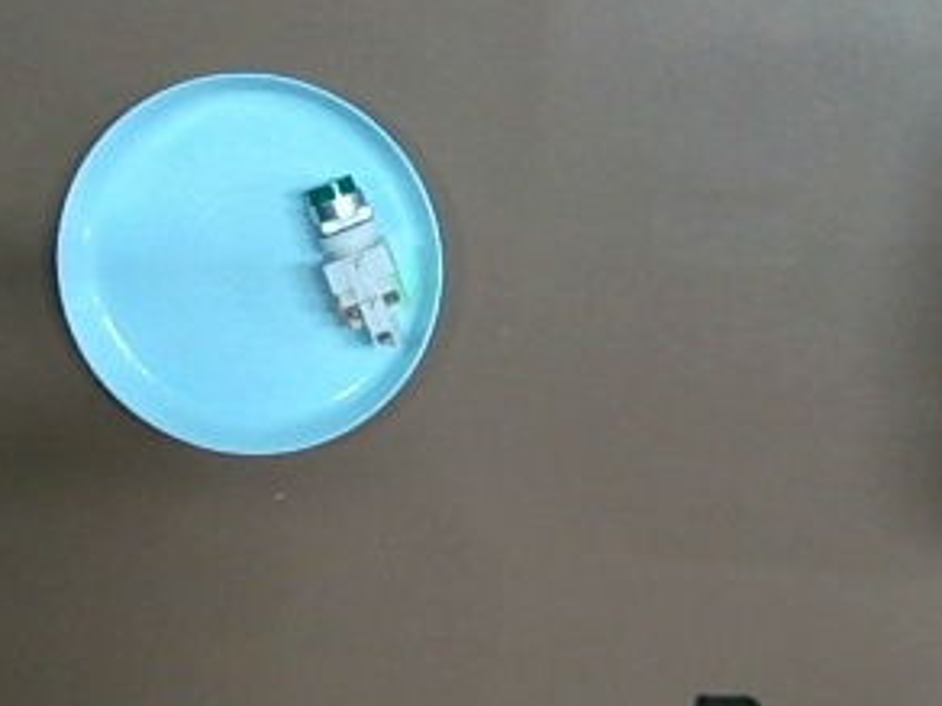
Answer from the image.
Robot gripper fingers open to 8 centimeters: is the pale blue plate near (188, 262) too wide to fit between them? Answer yes or no.

yes

Which way should someone move the pale blue plate near (188, 262) so it appears centred left-to-right in the photo, with the camera unchanged?

right

